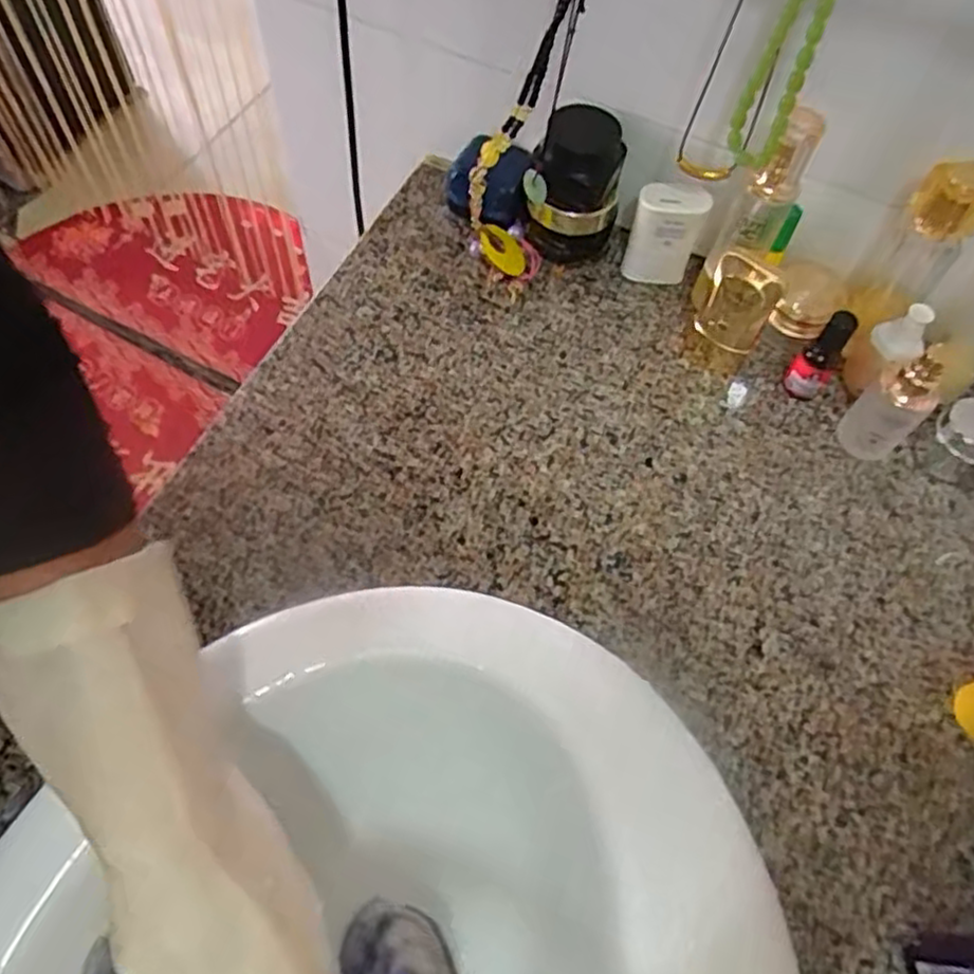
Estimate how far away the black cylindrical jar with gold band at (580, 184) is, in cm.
63.4
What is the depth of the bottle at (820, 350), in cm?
59.0
